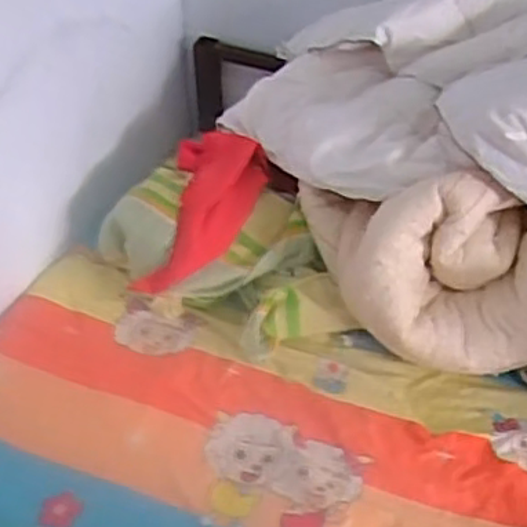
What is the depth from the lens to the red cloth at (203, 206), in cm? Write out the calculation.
Edge pixels: (219, 129), (163, 292)
Actual span across the view ~ 29.5 cm
Apparent span = sqrt((219 - 163)**2 + (292 - 129)**2) = 172 px
Focal length ~ 780 px
Distance = focal length * actual span / apparent span = 780 * 29.5 / 172 = 133.8 cm
